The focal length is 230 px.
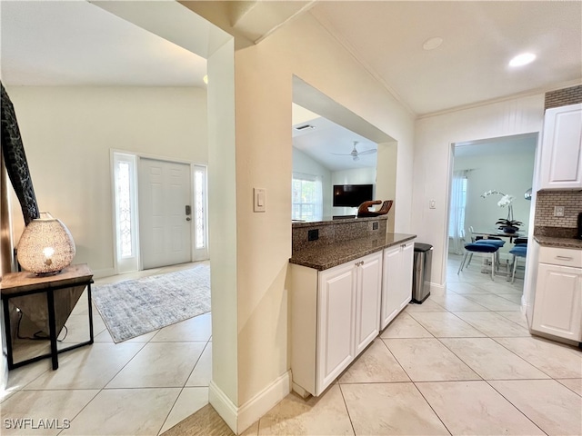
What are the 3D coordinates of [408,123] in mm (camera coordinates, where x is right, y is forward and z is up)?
(1592, 3148, 1272)

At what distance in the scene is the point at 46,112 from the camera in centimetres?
318

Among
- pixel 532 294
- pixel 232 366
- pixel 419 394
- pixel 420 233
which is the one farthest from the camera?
pixel 420 233

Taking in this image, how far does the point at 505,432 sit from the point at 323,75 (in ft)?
7.65

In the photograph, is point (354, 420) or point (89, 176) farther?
point (89, 176)

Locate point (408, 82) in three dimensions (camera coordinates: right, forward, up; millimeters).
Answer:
(1216, 2406, 1404)

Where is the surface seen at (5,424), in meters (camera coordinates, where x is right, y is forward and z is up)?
(-1.51, 1.23, -1.10)

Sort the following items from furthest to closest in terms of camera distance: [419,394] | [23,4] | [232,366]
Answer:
[23,4], [419,394], [232,366]

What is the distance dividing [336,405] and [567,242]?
231 centimetres

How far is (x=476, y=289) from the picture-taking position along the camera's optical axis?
334cm

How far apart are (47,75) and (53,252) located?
2774 millimetres

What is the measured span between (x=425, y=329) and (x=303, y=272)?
1.69m

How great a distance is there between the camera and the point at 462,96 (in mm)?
2697

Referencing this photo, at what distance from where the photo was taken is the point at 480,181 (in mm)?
5477

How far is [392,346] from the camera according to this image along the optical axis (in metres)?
1.96

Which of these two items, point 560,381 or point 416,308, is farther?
point 416,308

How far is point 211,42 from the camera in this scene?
1.13 metres

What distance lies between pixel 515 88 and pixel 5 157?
4623 mm

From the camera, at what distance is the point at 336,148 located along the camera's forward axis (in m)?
6.16

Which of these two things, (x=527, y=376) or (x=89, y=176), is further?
(x=89, y=176)

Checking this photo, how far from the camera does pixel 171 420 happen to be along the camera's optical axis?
1273mm

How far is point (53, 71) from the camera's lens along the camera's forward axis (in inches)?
114

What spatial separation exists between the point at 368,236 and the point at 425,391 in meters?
1.32
